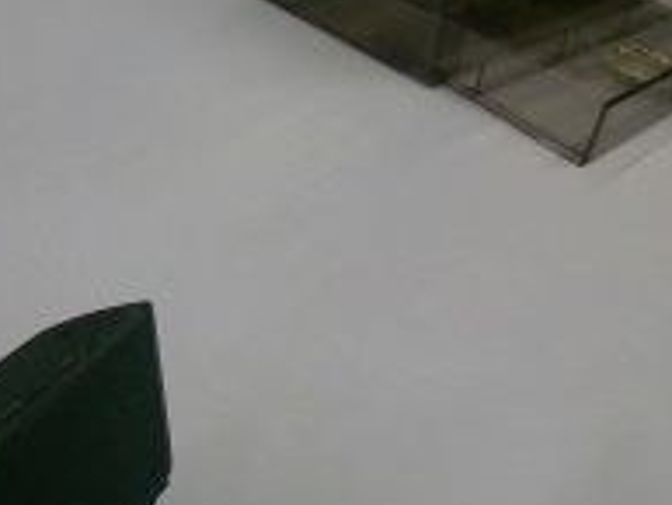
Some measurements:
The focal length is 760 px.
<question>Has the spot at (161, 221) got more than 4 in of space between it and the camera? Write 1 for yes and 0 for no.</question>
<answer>1</answer>
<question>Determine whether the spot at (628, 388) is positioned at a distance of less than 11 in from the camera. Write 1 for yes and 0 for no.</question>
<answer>1</answer>
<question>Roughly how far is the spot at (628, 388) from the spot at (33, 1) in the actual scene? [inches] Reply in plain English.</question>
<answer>distance from the spot at (628, 388) to the spot at (33, 1) is roughly 12.6 in</answer>
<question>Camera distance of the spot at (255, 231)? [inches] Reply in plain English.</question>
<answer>The spot at (255, 231) is at a depth of 10.3 in.</answer>
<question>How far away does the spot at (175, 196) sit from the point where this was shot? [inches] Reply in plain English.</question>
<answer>In this image, the depth of the spot at (175, 196) is roughly 10.8 in.</answer>
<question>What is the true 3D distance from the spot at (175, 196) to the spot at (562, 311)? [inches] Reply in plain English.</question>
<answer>The spot at (562, 311) lies at a distance from the spot at (175, 196) of about 5.4 in.</answer>
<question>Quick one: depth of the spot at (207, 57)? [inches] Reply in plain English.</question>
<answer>The distance from the camera to the spot at (207, 57) is 14.0 in.</answer>
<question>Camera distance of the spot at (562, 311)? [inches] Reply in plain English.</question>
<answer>As far as I can tell, the spot at (562, 311) is 9.4 in from the camera.</answer>
